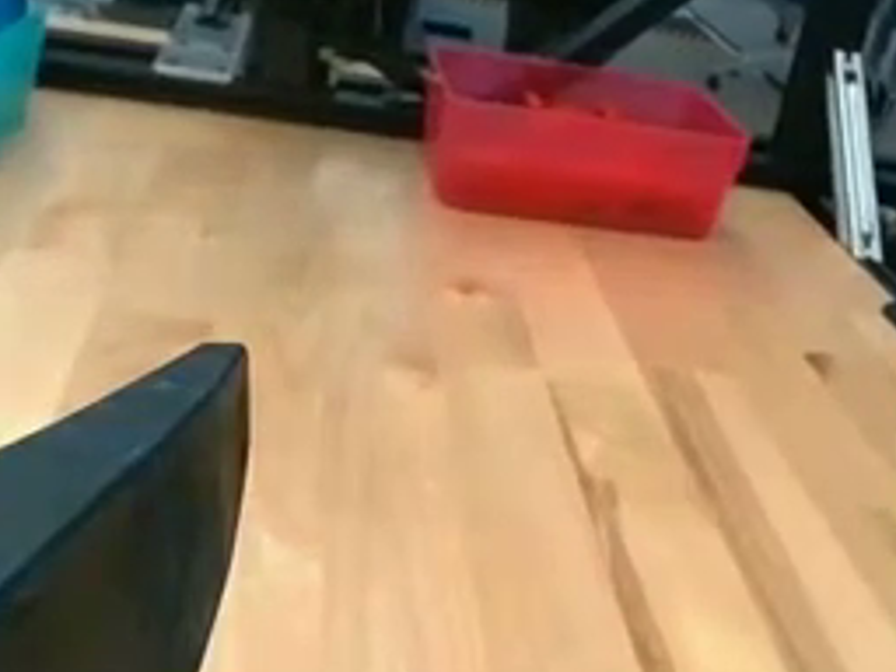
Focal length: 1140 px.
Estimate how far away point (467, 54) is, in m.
0.74
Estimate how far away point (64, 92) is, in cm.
72.5
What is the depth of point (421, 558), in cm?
37.1
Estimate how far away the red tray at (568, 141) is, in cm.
67.5
